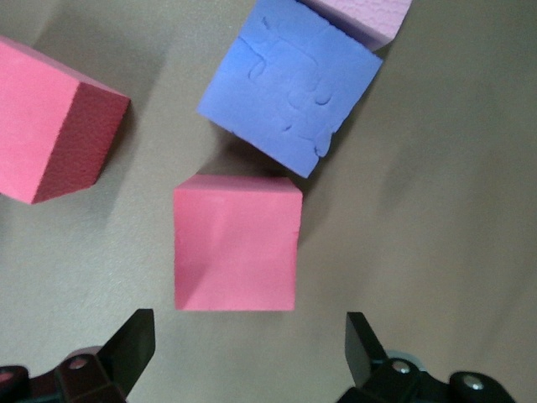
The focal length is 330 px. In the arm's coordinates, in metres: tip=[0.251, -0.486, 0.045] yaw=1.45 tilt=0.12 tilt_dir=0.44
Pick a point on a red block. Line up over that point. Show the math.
Red block: pixel (237, 243)
Going straight down, the gripper lands at: (250, 281)
Offset right in the image ≈ -0.004 m
Offset up in the image ≈ 0.045 m
Image right, in the arm's axes = (cos(yaw), sin(yaw)) = (cos(1.45), sin(1.45)) = (0.121, 0.993)
Image up, in the arm's axes = (-sin(yaw), cos(yaw)) = (-0.993, 0.121)
Move = offset right * image right + offset up * image up = -0.004 * (0.121, 0.993) + 0.045 * (-0.993, 0.121) = (-0.045, 0.001) m
Target = tip + move = (0.251, -0.486) + (-0.045, 0.001) = (0.206, -0.485) m
Distance to move = sqrt((-0.045)^2 + 0.001^2) = 0.045 m
Lined up to begin with (within 0.02 m)? 0.045 >= 0.02, so no
